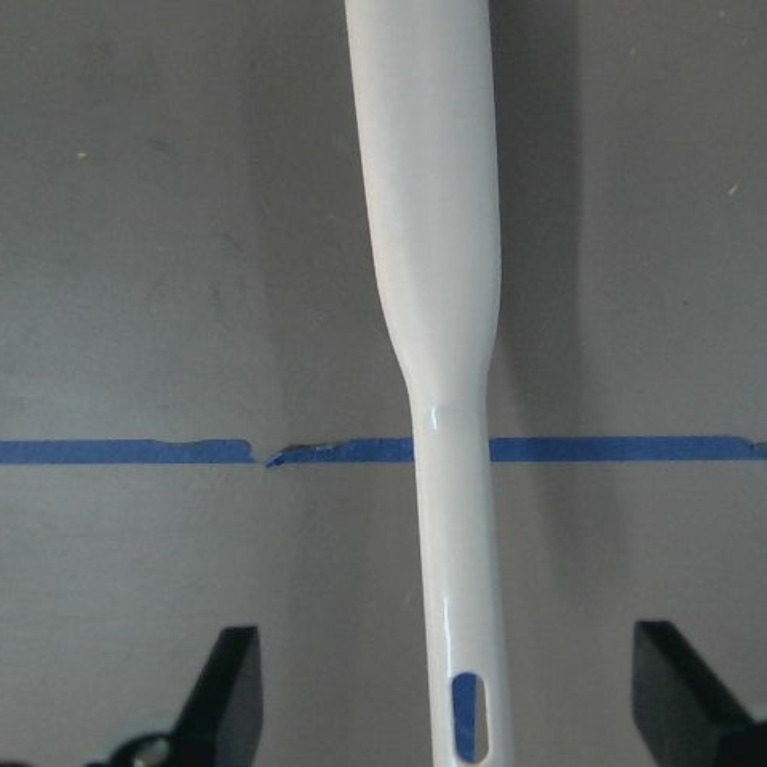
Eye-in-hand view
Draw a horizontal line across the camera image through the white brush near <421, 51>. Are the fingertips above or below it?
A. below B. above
A. below
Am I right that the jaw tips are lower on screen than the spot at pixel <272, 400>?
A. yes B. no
A. yes
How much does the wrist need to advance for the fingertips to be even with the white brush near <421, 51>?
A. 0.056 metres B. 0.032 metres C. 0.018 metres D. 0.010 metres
A. 0.056 metres
